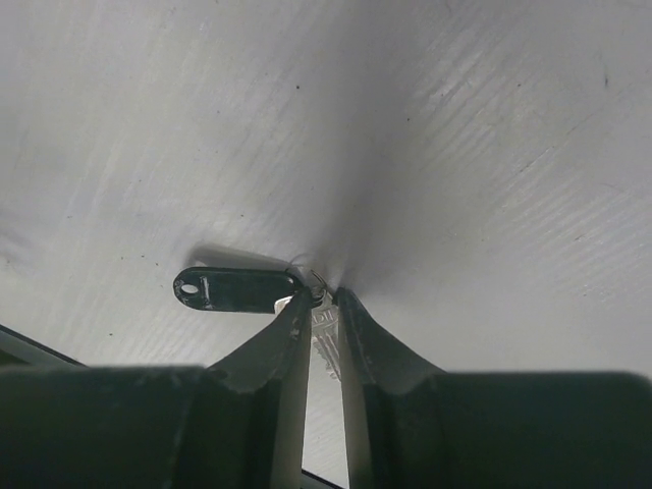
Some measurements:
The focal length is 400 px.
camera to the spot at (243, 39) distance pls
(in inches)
4.1
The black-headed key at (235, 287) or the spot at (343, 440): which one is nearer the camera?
black-headed key at (235, 287)
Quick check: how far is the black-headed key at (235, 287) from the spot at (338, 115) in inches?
2.9
